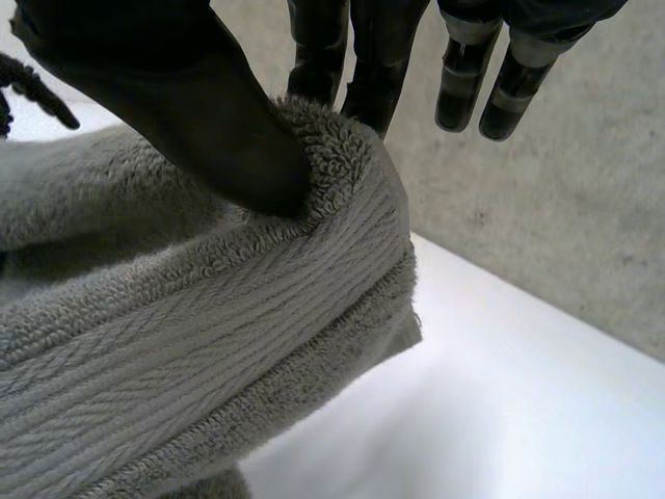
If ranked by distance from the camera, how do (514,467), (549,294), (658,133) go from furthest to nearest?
(549,294) → (658,133) → (514,467)

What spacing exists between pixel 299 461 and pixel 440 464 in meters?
0.107

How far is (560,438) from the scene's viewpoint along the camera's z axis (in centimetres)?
34.9

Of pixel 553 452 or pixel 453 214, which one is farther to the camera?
pixel 453 214

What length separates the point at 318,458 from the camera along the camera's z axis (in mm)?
289

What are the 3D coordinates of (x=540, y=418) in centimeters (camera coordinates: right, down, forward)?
(19.0, 15.5, 36.4)

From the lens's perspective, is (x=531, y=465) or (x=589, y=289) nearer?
(x=531, y=465)

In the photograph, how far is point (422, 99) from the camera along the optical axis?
674 millimetres

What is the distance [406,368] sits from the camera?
374 millimetres

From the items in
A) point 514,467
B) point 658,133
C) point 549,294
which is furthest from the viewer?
point 549,294

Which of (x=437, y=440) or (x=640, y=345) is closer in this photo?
(x=437, y=440)

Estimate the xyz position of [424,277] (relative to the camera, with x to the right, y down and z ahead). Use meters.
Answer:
(0.130, 0.042, 0.556)

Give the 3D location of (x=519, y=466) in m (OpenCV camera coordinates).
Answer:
(0.150, 0.173, 0.319)

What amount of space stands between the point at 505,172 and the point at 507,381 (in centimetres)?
34.5

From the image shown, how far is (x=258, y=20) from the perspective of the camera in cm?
84.2

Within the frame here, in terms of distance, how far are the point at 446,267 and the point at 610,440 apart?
30.0 centimetres

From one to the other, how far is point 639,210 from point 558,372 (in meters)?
0.262

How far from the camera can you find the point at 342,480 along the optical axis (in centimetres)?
27.7

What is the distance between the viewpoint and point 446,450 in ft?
1.038

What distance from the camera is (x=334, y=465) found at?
0.939 feet

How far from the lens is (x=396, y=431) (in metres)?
0.316

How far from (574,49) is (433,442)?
21.02 inches

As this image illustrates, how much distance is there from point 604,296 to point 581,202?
13.8cm
